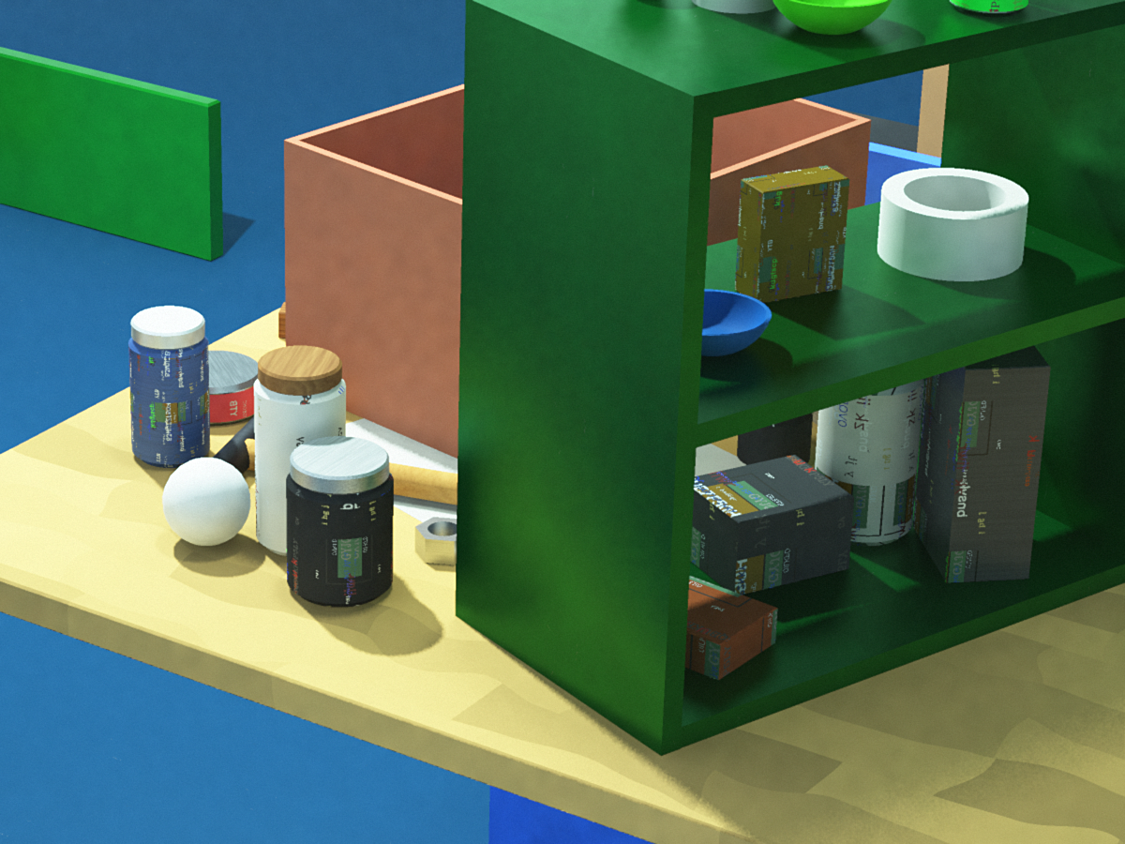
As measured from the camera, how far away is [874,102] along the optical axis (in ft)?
20.216

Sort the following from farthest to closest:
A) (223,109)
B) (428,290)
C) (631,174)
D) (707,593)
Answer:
(223,109), (428,290), (707,593), (631,174)

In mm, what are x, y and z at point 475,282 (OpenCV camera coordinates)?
(-60, -97, 2159)

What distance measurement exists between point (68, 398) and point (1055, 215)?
2.679 meters

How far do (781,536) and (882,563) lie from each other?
10.1 cm

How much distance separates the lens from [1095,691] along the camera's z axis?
2209mm

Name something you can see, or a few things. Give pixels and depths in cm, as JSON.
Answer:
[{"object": "box", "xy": [770, 525], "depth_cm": 227.7}, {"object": "jar", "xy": [169, 386], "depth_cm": 246.0}]

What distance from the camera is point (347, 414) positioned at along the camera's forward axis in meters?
2.598

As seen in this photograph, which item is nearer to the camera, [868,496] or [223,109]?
[868,496]

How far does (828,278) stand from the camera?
2228mm

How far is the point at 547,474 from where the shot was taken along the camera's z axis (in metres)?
2.142

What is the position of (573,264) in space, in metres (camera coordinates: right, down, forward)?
(0.007, -0.104, 2.060)

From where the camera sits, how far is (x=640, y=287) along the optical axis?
2005mm

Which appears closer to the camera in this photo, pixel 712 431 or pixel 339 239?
pixel 712 431

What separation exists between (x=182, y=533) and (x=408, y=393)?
0.274 metres

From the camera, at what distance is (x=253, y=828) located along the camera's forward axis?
3675mm

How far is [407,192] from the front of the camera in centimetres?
247.4

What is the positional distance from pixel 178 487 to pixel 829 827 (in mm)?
596
